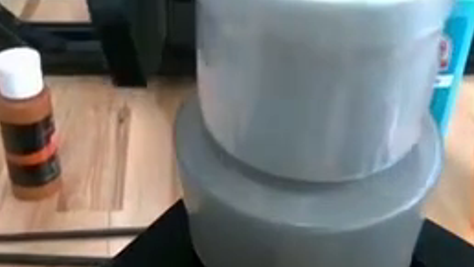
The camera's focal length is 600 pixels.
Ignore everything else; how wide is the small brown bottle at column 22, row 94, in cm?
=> 3.1
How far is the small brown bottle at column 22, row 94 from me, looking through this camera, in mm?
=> 360
